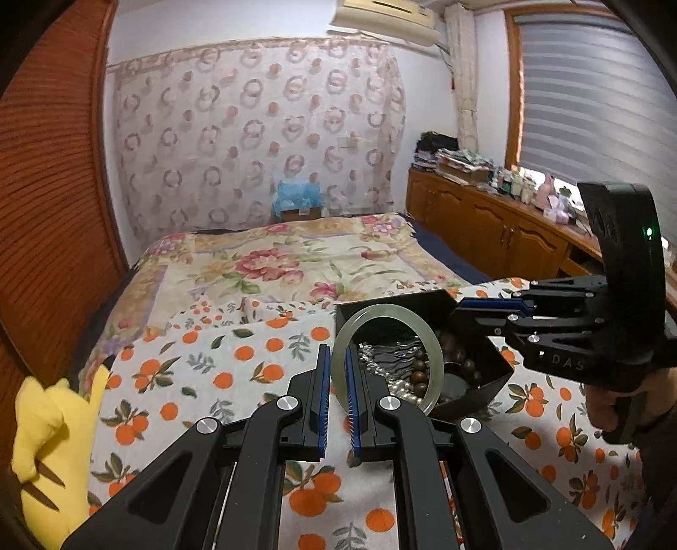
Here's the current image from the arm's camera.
distance from the spot at pixel [167, 208] to the orange-print cloth at [237, 364]? No need to be exact. Tell me briefly.
Answer: About 1.95 meters.
How far apart are the spot at pixel [220, 248] and the spot at pixel [293, 77] in real space, point to point? No need to be exact. Tell me briefly.
Answer: roughly 1.40 meters
How far away from the viewer does the spot at pixel [523, 264] sit? No need to be exact. Tell me briefly.
Answer: Close to 1.19 meters.
What depth does the camera see the orange-print cloth at [237, 364] at? No need to be exact. Tell me briefly.
Answer: The depth is 0.25 meters.
Is the spot at pixel [167, 208] more than 2.2 meters from where the picture was taken?
Answer: no
Taking depth into account, what's the distance between the spot at pixel [523, 264] and the spot at pixel [471, 289]? No need to be exact. Tell me briefly.
Answer: Just about 1.17 meters.
Which is closer to where the photo was taken from, the spot at pixel [471, 289] or the spot at pixel [416, 386]? Tell me briefly.
Answer: Closer: the spot at pixel [416, 386]
Is the spot at pixel [220, 248] nearer to the point the photo was taken from than the spot at pixel [263, 212]?
Answer: yes
